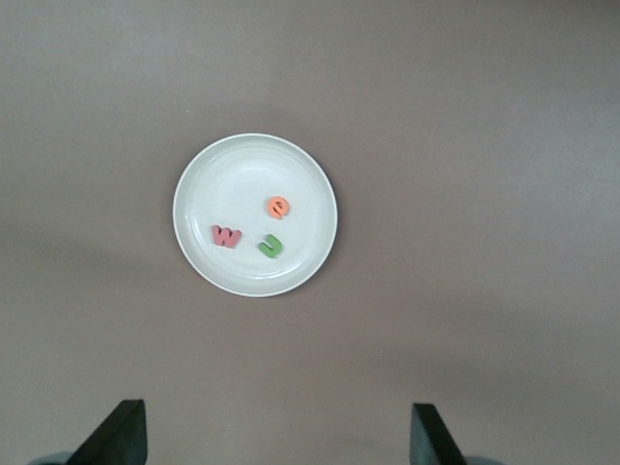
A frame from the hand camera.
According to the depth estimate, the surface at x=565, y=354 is 58 centimetres from the camera.
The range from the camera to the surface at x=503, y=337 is 58 centimetres.
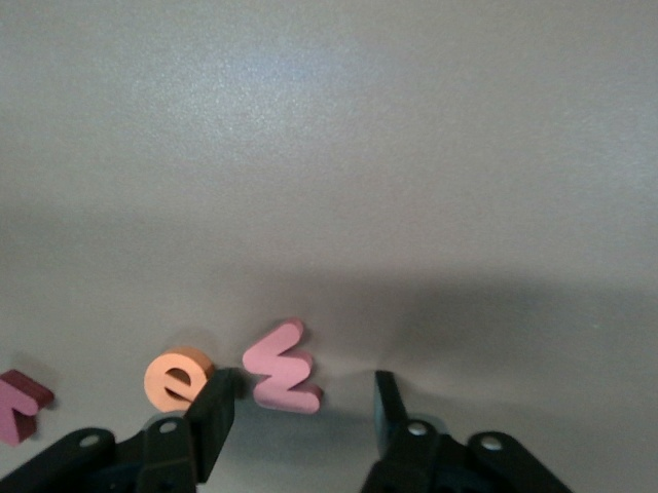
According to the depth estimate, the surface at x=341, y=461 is 16 centimetres from the camera.
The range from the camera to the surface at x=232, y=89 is 15 centimetres.
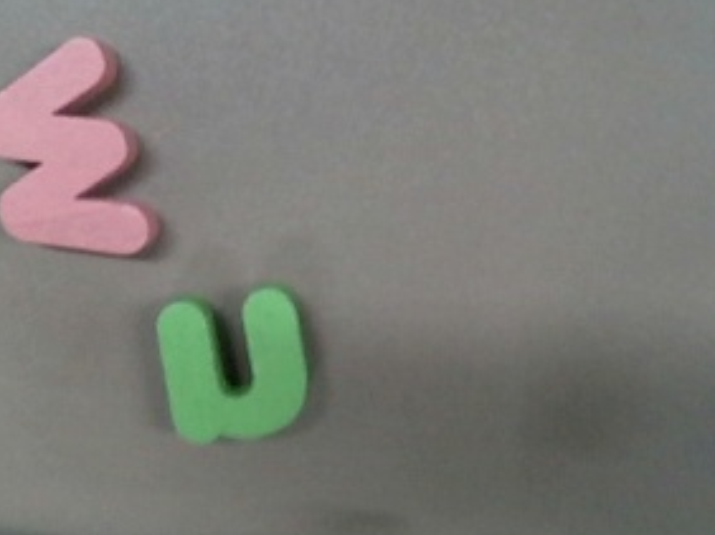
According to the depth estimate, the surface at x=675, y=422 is 17 centimetres from the camera.
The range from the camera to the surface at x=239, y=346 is 17 centimetres.
